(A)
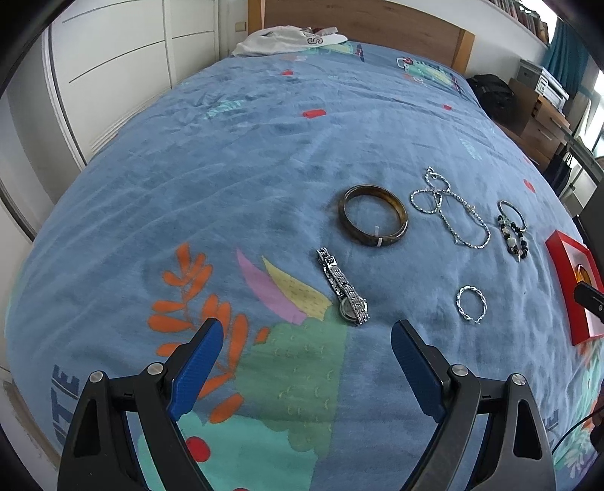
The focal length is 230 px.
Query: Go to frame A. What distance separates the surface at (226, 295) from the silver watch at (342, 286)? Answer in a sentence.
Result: The segment joining the surface at (226, 295) and the silver watch at (342, 286) has a length of 97 mm.
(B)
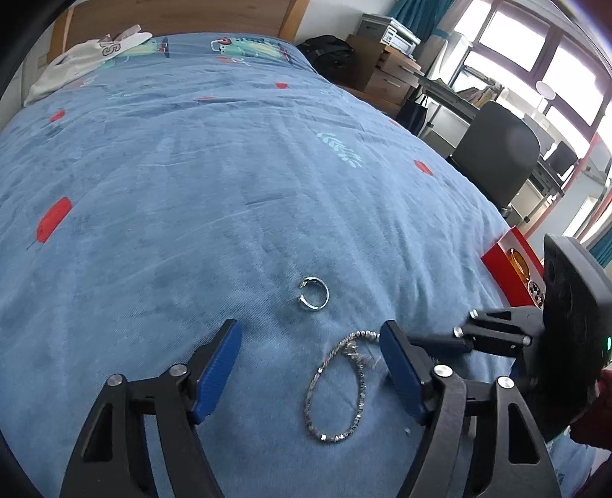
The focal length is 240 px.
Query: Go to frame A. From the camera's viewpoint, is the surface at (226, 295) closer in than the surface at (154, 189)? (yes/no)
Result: yes
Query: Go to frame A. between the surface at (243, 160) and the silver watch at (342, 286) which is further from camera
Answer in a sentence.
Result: Between the surface at (243, 160) and the silver watch at (342, 286), the more distant from the lens is the surface at (243, 160).
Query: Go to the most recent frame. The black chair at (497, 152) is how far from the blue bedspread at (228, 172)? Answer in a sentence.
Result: The distance of the blue bedspread at (228, 172) from the black chair at (497, 152) is about 1228 mm.
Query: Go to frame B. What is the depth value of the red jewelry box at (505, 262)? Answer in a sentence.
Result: The red jewelry box at (505, 262) is at a depth of 246 mm.
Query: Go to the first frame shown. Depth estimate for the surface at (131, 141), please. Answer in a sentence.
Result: The camera is separated from the surface at (131, 141) by 330 mm.
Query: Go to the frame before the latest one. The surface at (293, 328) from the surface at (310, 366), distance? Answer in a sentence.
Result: The surface at (310, 366) lies at a distance from the surface at (293, 328) of about 32 mm.
